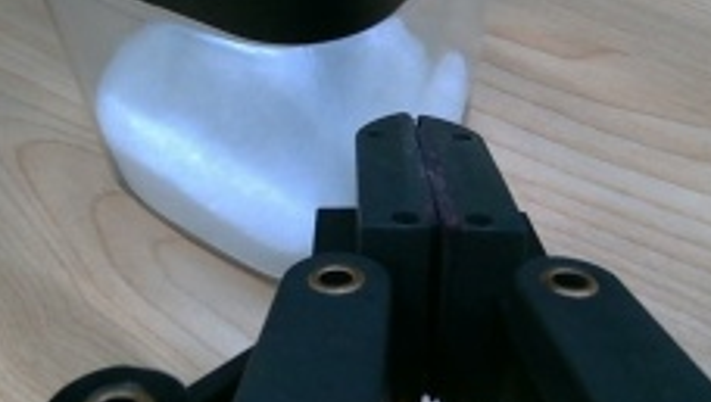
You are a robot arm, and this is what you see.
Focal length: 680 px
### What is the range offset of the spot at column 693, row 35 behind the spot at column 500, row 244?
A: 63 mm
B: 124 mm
B

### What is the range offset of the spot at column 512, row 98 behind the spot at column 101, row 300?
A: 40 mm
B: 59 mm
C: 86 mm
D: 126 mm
A

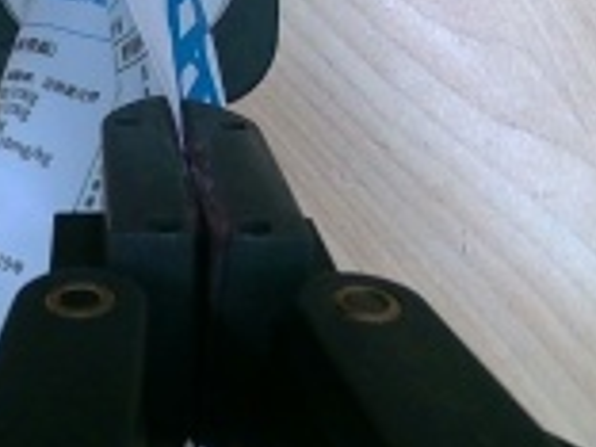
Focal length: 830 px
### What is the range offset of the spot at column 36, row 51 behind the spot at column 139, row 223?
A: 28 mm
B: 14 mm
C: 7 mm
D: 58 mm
D

